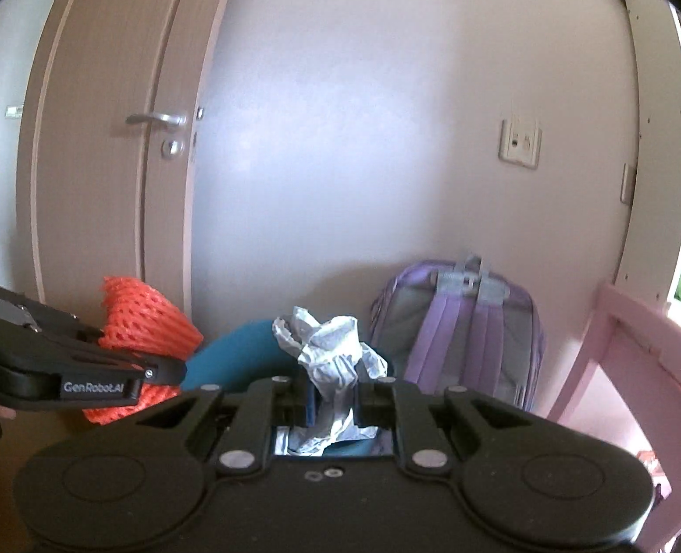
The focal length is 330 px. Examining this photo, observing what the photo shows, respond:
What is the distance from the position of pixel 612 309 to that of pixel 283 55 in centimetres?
85.8

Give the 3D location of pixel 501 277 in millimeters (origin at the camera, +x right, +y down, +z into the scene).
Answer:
(307, 0, 567)

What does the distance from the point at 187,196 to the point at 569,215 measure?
802mm

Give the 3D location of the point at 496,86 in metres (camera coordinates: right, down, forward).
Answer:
(0.304, -0.375, 0.508)

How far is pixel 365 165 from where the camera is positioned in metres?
0.625

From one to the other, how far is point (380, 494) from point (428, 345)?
49.8cm

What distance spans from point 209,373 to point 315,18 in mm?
733

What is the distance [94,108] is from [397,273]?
86.9 cm

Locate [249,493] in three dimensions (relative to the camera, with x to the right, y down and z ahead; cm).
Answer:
(-1.6, 3.7, 4.6)

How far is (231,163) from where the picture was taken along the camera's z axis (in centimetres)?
70.2

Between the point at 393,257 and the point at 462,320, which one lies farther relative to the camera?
the point at 393,257

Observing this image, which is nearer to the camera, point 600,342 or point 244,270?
point 600,342

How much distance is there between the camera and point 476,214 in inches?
23.05

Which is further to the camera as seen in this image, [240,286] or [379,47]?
[240,286]

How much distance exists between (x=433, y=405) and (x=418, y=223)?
57.5 centimetres

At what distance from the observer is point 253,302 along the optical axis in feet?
2.555

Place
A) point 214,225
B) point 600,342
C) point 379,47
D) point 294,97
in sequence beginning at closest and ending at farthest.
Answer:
point 600,342 < point 379,47 < point 294,97 < point 214,225

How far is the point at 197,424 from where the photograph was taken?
0.066m

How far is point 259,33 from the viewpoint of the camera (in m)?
0.596

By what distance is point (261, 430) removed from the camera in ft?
0.219

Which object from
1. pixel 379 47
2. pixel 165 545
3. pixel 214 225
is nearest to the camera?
pixel 165 545

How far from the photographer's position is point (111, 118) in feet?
1.932

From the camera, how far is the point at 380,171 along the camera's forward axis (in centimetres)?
62.0
